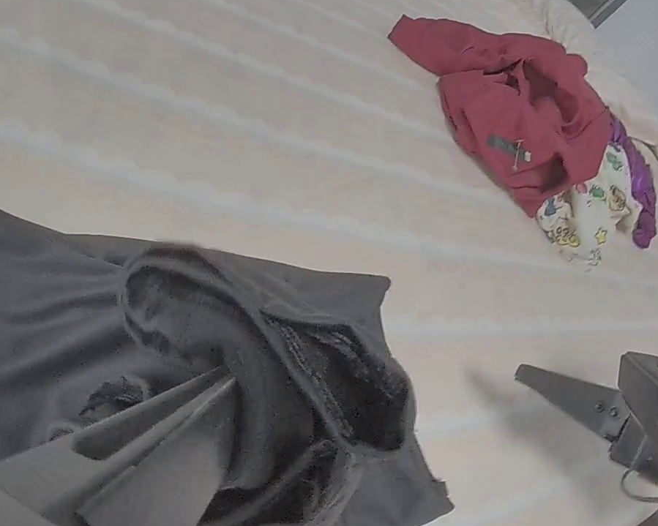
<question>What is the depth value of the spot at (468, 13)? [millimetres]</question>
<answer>659 mm</answer>
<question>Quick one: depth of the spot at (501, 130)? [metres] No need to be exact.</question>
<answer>0.39 m</answer>
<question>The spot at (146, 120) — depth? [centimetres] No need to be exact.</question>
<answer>28 cm</answer>
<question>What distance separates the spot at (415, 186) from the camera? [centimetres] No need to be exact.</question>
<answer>37 cm</answer>
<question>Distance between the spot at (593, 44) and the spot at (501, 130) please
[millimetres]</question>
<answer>880 mm</answer>
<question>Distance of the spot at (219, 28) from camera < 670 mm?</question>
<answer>yep</answer>
